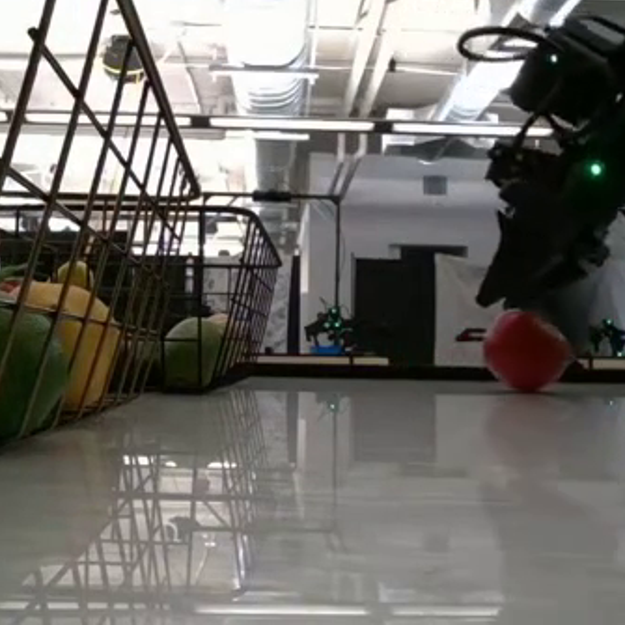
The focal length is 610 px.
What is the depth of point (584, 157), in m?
0.478
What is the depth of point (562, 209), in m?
0.421
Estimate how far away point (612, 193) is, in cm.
47.0
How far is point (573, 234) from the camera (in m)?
0.431
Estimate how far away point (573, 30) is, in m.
0.500
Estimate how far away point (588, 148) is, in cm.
47.9
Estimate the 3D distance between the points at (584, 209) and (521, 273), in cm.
7.1
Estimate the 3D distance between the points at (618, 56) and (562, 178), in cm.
9.9
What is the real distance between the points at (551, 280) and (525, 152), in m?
0.129
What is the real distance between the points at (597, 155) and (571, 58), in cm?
8.1
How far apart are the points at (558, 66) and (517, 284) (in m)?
0.177
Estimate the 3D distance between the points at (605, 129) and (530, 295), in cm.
15.7
